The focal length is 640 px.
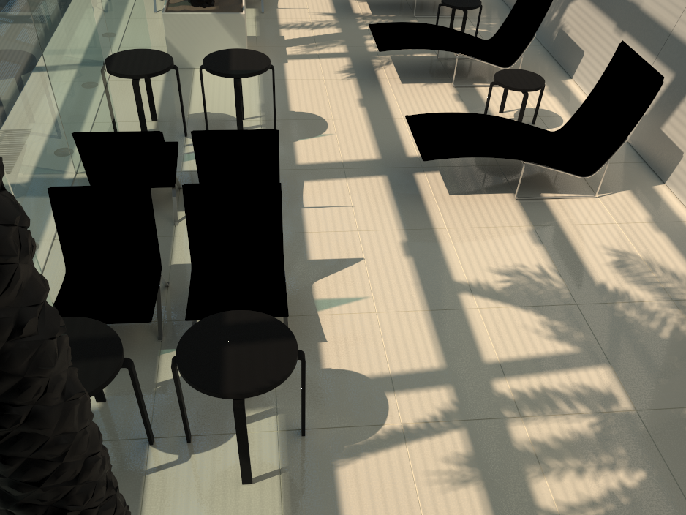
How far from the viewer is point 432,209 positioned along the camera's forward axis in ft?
20.6

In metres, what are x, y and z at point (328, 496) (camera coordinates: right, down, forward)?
(-0.08, 1.42, 3.63)

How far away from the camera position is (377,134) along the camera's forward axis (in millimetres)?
7510

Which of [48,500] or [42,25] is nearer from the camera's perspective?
[48,500]

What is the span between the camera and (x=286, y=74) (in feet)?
28.7

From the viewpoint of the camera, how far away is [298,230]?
5912mm

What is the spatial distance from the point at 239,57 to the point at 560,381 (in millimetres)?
4613

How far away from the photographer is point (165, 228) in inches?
230

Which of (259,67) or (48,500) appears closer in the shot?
(48,500)

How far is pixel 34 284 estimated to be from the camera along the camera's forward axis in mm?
1073

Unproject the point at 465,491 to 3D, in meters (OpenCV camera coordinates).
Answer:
(0.75, 1.41, 3.71)

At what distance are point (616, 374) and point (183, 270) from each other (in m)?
3.48

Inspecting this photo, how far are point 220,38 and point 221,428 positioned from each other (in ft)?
19.7

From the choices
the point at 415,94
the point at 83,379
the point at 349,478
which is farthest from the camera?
the point at 415,94

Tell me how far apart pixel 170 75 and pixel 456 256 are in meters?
4.83

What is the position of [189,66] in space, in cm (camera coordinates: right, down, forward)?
(-197, -240, 876)

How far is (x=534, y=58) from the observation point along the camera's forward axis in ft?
31.4

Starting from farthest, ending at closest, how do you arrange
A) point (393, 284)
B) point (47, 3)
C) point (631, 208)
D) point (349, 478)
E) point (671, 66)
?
point (671, 66), point (631, 208), point (47, 3), point (393, 284), point (349, 478)

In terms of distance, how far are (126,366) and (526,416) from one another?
2.60 metres

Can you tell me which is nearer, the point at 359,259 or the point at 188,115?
the point at 359,259

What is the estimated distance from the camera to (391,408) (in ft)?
13.9

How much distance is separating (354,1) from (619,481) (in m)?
9.31

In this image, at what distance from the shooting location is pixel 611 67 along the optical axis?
676 centimetres
